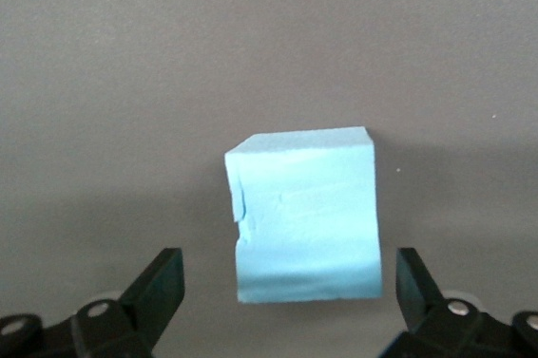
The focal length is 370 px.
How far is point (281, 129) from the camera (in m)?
0.20
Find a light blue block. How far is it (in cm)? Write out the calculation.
Pixel: (302, 186)
Opposite edges: (234, 220), (376, 211)
Size in pixels = sqrt((376 - 234)^2 + (220 - 211)^2) = 142 px
Actual size: about 5.6 cm
Depth = focal length * actual size / size in pixels = 370 * 5.6 / 142 = 14.6 cm
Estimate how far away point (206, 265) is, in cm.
20.9
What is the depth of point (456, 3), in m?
0.19
